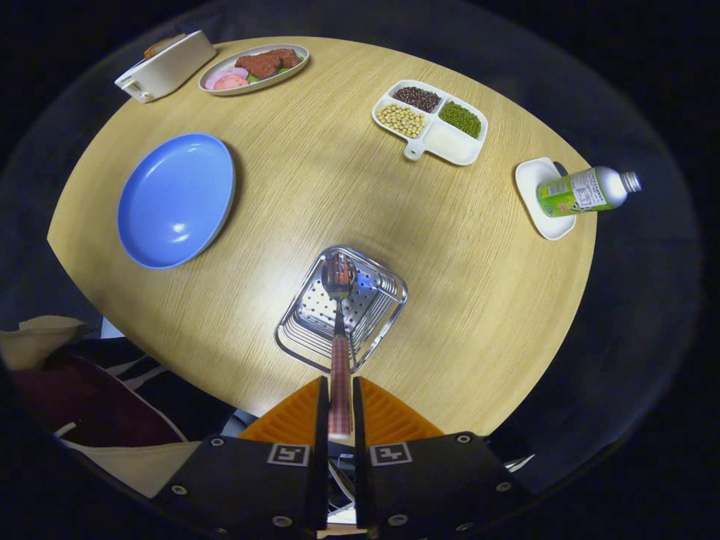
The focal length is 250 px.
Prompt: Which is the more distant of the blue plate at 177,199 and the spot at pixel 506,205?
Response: the spot at pixel 506,205

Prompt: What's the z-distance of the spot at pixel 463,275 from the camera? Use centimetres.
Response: roughly 29 cm

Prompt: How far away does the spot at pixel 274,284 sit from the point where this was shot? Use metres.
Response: roughly 0.26 m

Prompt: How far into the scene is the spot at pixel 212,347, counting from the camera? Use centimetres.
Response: roughly 25 cm

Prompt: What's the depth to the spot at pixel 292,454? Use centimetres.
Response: roughly 6 cm

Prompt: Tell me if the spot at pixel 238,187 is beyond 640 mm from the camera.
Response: no

